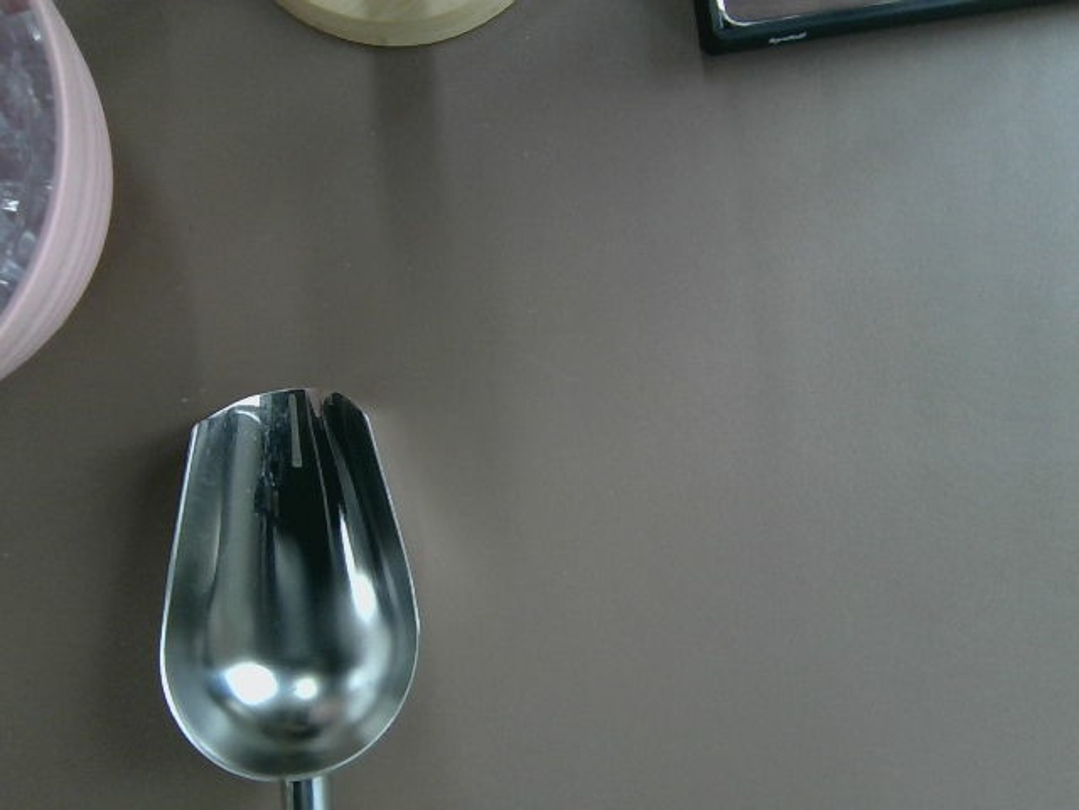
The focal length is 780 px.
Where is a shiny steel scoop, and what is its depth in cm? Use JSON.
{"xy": [290, 628], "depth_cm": 31.4}
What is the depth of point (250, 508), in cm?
31.5
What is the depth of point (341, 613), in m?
0.316
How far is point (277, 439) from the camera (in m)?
0.321
